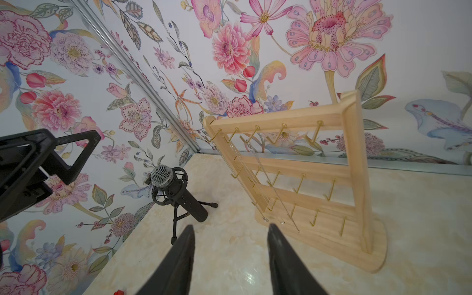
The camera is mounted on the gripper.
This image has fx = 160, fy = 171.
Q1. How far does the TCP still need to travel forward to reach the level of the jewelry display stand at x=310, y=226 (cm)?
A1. 17.0

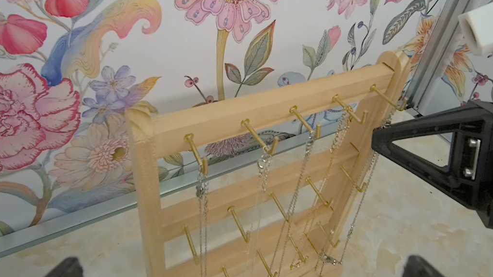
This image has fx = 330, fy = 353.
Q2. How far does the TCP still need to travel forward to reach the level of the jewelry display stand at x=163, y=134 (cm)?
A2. 10.1

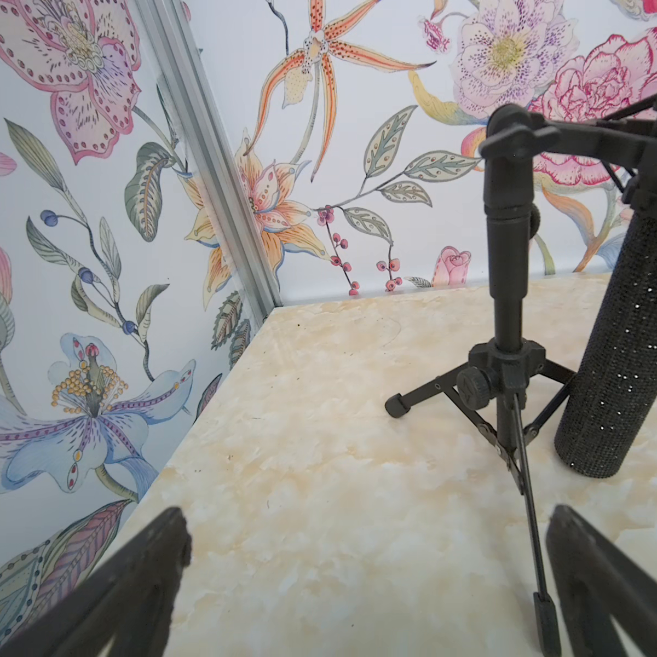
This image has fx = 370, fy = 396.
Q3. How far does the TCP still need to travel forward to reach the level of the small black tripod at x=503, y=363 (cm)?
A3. 10.3

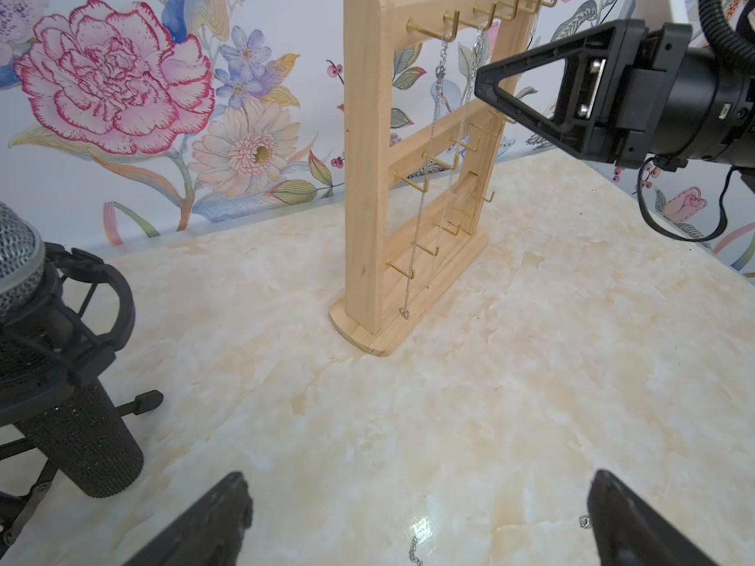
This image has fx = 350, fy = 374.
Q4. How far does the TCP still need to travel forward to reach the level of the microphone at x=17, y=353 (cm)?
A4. 6.1

